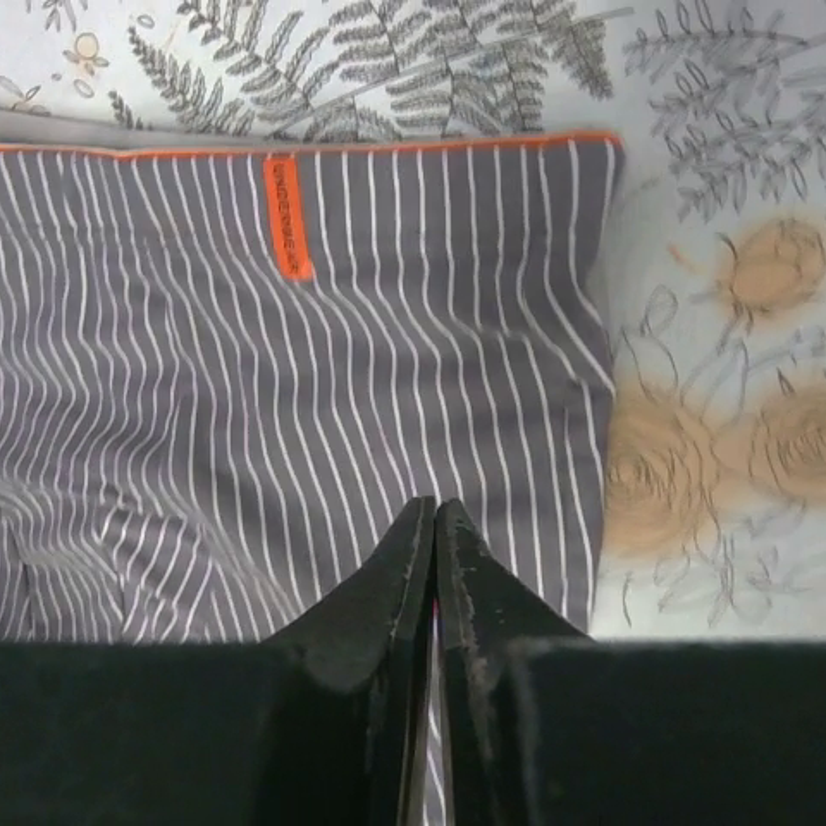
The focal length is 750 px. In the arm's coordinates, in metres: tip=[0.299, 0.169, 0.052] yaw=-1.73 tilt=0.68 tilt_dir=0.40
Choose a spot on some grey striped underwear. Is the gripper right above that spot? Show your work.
Grey striped underwear: at (140, 360)
Where the gripper would land: (504, 447)
Error right in the picture ~ -0.118 m
Error up in the picture ~ 0.012 m
Picture right, in the arm's axes = (cos(yaw), sin(yaw)) = (cos(-1.73), sin(-1.73)) = (-0.159, -0.987)
Picture up, in the arm's axes = (-sin(yaw), cos(yaw)) = (0.987, -0.159)
Move = error right * picture right + error up * picture up = -0.118 * (-0.159, -0.987) + 0.012 * (0.987, -0.159) = (0.031, 0.115) m
Target = tip + move = (0.299, 0.169) + (0.031, 0.115) = (0.330, 0.284) m
Distance to move = sqrt(0.031**2 + 0.115**2) = 0.119 m
Lined up (within 0.02 m)? 0.119 >= 0.02, so no
